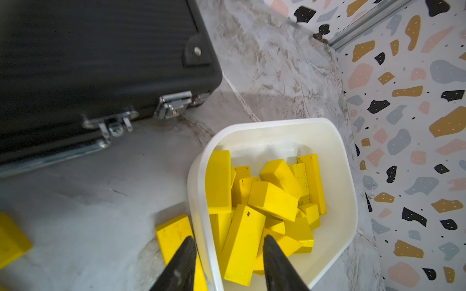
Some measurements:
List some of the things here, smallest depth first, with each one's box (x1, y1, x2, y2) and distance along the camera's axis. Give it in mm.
yellow block: [219, 204, 266, 286]; 145 mm
yellow block: [155, 215, 208, 291]; 149 mm
yellow block: [209, 213, 232, 258]; 154 mm
yellow block: [205, 151, 232, 214]; 161 mm
yellow block: [248, 182, 298, 221]; 163 mm
yellow block: [254, 228, 303, 271]; 177 mm
yellow block: [232, 177, 260, 206]; 179 mm
yellow block: [264, 216, 285, 234]; 190 mm
yellow block: [233, 166, 251, 180]; 197 mm
yellow block: [284, 218, 314, 253]; 205 mm
yellow block: [260, 159, 304, 199]; 215 mm
white plastic bin: [187, 118, 357, 291]; 234 mm
yellow block: [299, 203, 321, 231]; 240 mm
yellow block: [289, 164, 310, 206]; 262 mm
yellow block: [297, 154, 327, 215]; 263 mm

